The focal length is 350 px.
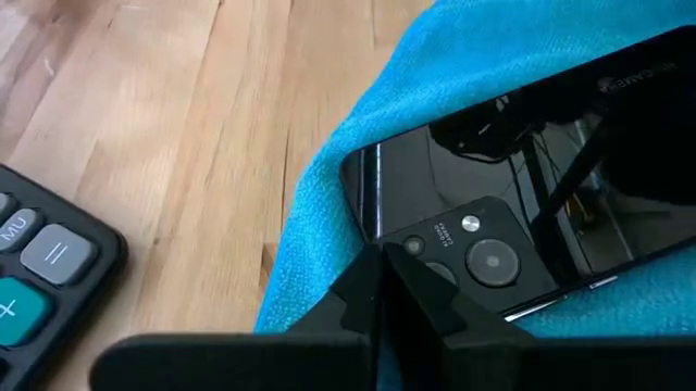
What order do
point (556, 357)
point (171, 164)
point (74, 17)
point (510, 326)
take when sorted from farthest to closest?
point (74, 17), point (171, 164), point (510, 326), point (556, 357)

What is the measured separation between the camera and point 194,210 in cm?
13.4

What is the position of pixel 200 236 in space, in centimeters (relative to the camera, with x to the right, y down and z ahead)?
(-5.5, 1.4, 12.9)

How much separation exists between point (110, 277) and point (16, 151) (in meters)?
0.09

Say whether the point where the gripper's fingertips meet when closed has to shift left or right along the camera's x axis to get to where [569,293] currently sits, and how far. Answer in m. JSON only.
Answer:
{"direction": "right", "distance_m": 0.055}

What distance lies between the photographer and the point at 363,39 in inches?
6.32

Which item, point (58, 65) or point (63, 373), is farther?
point (58, 65)

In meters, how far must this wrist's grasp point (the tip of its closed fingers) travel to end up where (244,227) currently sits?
0.05

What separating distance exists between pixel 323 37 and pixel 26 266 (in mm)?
146

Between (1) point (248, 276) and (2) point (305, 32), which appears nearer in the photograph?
(1) point (248, 276)

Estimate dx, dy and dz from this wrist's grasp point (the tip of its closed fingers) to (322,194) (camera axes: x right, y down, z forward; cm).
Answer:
(-2.0, -2.0, 1.1)

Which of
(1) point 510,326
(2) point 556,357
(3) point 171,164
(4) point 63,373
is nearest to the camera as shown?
(2) point 556,357

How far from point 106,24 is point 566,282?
0.25 meters

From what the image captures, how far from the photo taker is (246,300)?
11.6 cm

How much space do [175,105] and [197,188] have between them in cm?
4.8

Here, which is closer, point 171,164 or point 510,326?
point 510,326

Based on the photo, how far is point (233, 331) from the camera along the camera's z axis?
11.2 cm

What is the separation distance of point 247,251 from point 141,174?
62mm

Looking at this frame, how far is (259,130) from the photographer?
0.15 meters

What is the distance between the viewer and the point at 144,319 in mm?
118

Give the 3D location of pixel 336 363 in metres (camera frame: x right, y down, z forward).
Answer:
(-0.001, 0.016, 0.035)

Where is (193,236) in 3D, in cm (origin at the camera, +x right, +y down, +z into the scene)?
(-5.8, 1.4, 13.0)

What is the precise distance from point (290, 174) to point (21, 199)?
0.318 feet

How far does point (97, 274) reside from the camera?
0.12 metres

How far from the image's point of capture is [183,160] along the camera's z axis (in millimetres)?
146

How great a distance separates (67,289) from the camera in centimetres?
11.7

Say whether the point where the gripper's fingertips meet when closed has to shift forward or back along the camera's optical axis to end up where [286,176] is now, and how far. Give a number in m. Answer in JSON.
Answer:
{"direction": "forward", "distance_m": 0.025}
